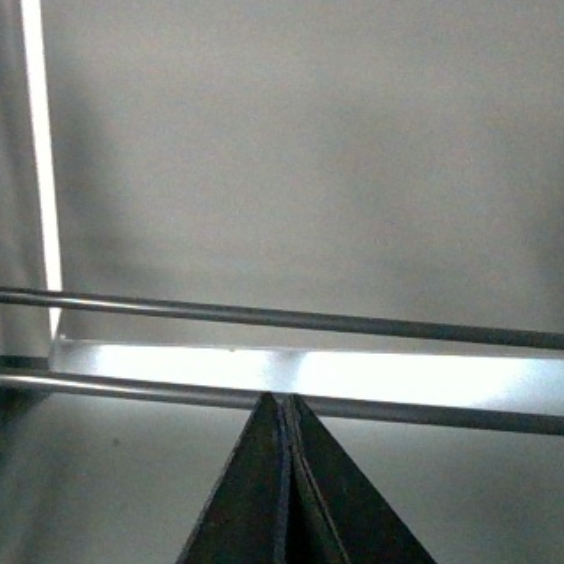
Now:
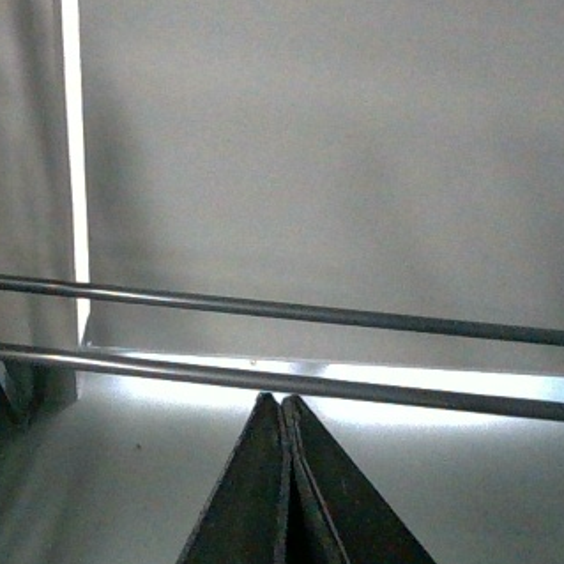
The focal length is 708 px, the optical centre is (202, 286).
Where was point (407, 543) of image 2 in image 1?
on the gripper
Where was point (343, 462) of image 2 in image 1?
on the gripper
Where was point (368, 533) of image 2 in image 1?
on the gripper
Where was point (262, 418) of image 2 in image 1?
on the gripper
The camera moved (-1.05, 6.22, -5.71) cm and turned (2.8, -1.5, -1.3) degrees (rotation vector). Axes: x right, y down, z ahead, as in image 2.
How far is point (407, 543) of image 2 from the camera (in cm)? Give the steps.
In image 1: it moves with the camera, so can't triangulate
Depth ~ 7.0 cm
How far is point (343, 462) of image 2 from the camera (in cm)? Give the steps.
In image 1: it moves with the camera, so can't triangulate
Depth ~ 8.1 cm
